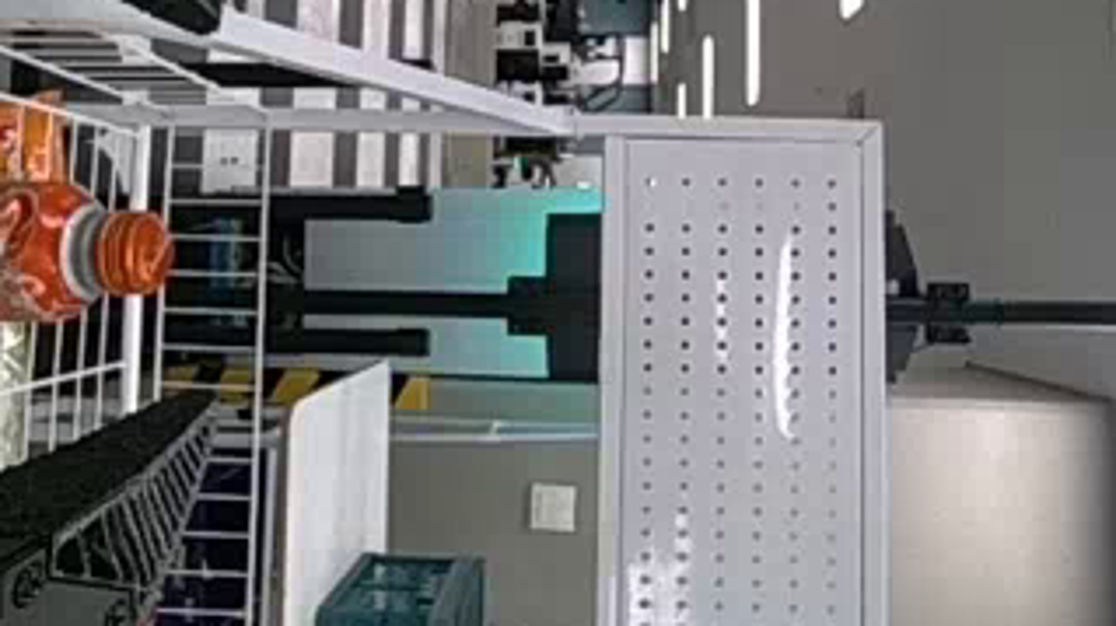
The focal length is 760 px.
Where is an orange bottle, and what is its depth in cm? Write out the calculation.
Pixel: (1, 253)
Opposite edges: (27, 183), (27, 319)
Apparent size = 319 - 183 = 136 px
Physical size ≈ 5.9 cm
Distance from the camera = focal length * physical size / apparent size = 760 * 5.9 / 136 = 33.0 cm
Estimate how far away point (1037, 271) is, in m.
2.358
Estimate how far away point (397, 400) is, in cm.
214.4
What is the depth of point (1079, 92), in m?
2.214
